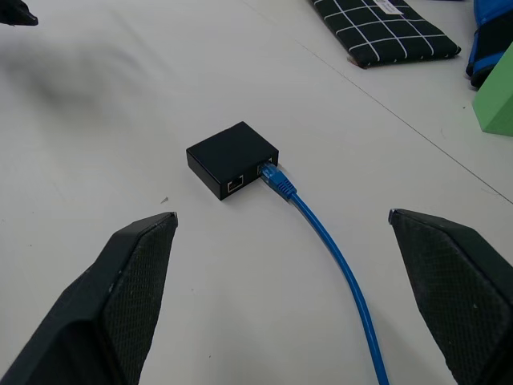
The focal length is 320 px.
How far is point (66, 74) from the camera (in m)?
0.312
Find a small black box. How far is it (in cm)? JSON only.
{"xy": [227, 160], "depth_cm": 22.5}
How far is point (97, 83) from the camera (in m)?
0.306
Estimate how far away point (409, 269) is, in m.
0.092
